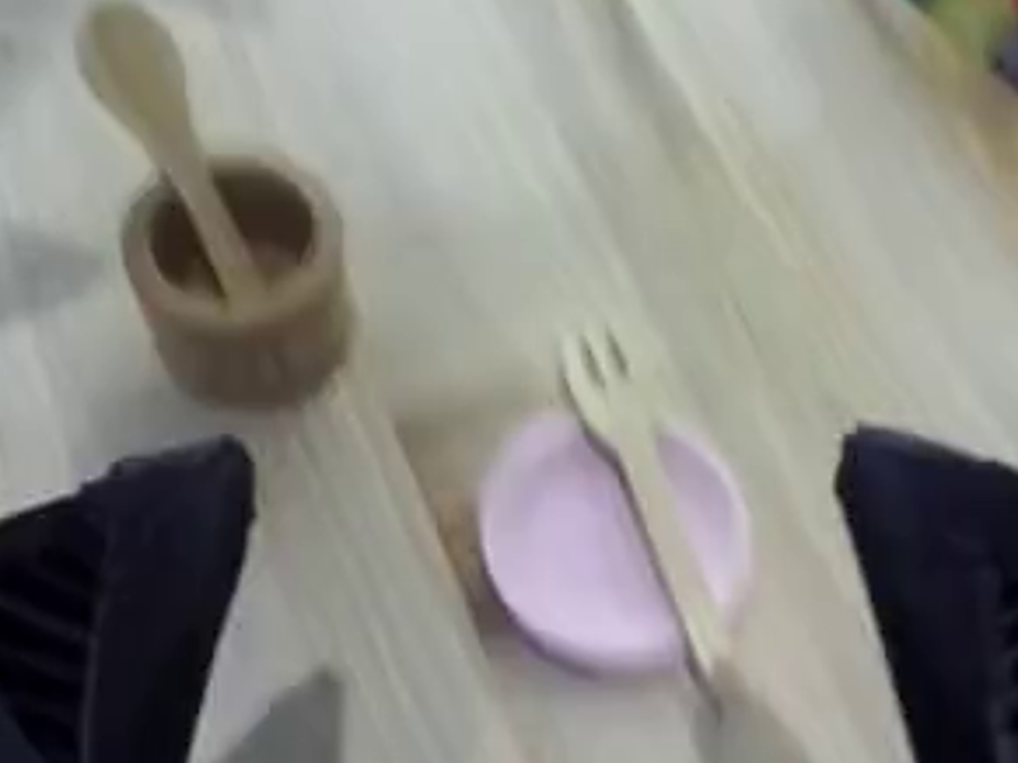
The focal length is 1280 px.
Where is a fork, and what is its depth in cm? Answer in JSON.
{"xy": [610, 397], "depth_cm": 38.1}
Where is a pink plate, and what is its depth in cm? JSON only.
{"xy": [564, 544], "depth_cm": 37.3}
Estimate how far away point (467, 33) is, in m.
0.454
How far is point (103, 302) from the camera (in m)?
0.395
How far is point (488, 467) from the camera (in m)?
0.386
